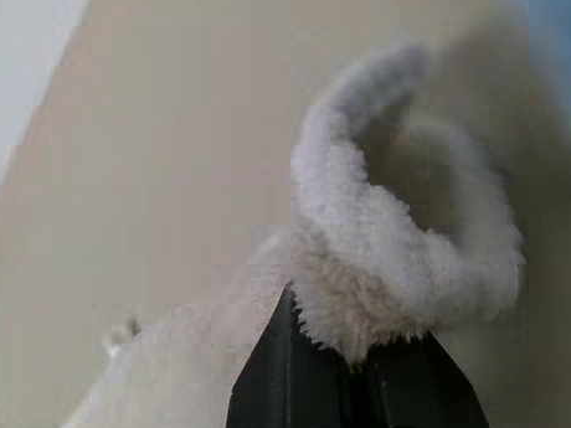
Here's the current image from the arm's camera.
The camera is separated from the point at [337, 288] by 6.6 cm.
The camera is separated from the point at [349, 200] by 7.1 cm.
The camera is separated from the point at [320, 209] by 7.0 cm.
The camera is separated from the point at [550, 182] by 9.3 cm.
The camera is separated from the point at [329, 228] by 6.8 cm.
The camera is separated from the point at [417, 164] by 10.6 cm.
